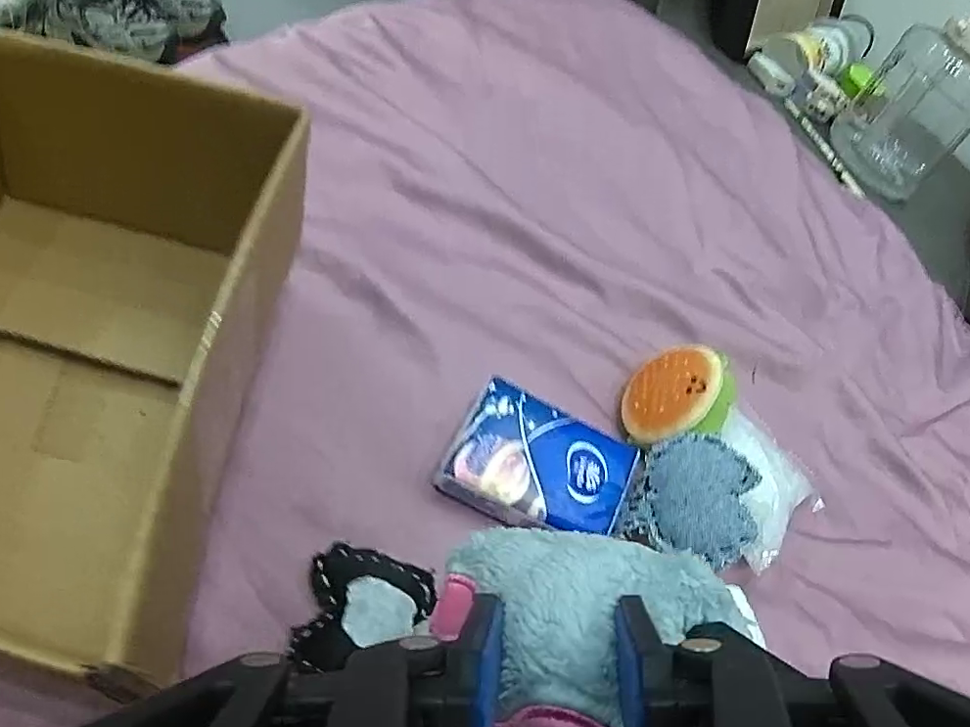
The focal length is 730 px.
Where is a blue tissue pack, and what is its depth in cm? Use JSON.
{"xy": [534, 461], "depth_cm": 28.3}
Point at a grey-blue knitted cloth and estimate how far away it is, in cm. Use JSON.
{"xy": [699, 494], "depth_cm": 29.3}
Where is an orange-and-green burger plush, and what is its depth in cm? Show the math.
Pixel: (678, 393)
Endpoints: (619, 404), (735, 383)
Size in the image = √((735 − 619)² + (404 − 383)²) = 118 px
Actual size ≈ 5.5 cm
Distance from the camera = focal length × actual size / size in the image = 730 × 5.5 / 118 = 34.0 cm
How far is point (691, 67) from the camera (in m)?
0.520
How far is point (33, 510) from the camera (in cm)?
20.7
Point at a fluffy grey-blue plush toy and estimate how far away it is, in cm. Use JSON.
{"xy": [569, 579], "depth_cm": 15.0}
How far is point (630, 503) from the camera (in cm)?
29.8
